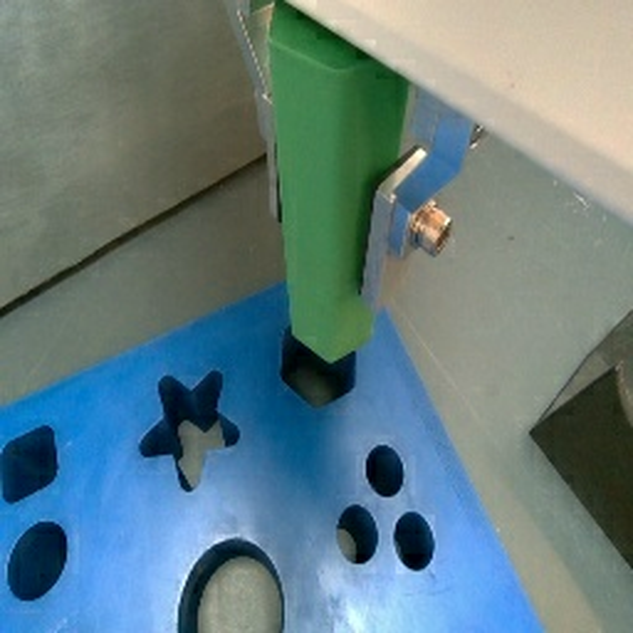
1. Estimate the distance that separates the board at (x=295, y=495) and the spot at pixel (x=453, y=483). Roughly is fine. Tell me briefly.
Looks like 8 centimeters.
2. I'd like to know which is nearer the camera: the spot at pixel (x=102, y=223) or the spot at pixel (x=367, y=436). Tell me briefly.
The spot at pixel (x=367, y=436) is nearer.
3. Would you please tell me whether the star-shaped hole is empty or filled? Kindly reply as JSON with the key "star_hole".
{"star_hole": "empty"}
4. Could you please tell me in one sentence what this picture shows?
A gripper with metal jaws holds a green five-sided peg above a matching hole in a blue board with cutouts of various shapes.
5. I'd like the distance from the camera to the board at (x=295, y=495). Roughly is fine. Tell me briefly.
I'd estimate 18 centimeters.
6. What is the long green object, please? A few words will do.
A five-sided peg
